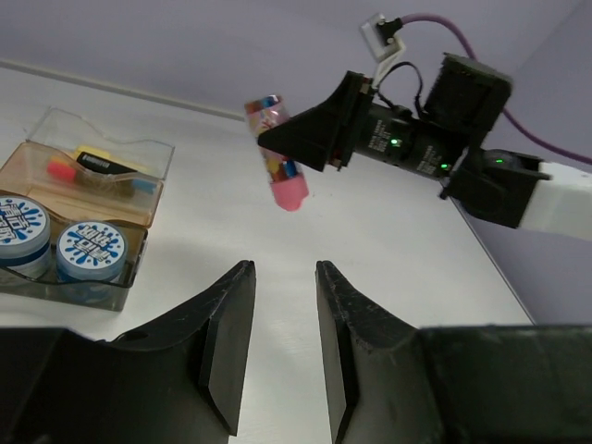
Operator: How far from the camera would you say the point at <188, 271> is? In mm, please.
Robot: Roughly 478 millimetres.
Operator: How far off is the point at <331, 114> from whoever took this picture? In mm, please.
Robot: Depth: 349 millimetres.
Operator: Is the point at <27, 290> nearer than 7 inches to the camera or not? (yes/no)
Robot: no
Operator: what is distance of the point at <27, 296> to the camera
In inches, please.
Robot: That's 14.7 inches.
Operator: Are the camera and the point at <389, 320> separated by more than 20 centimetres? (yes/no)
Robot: no
